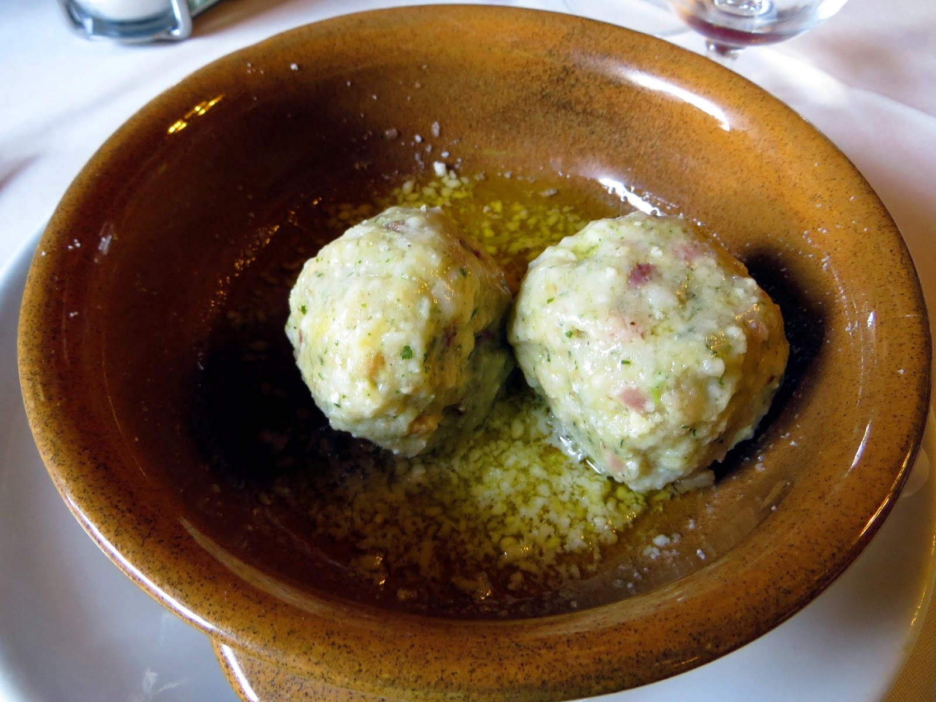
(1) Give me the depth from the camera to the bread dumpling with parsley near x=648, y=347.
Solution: 8.2 in
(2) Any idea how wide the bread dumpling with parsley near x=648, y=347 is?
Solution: 2.4 in
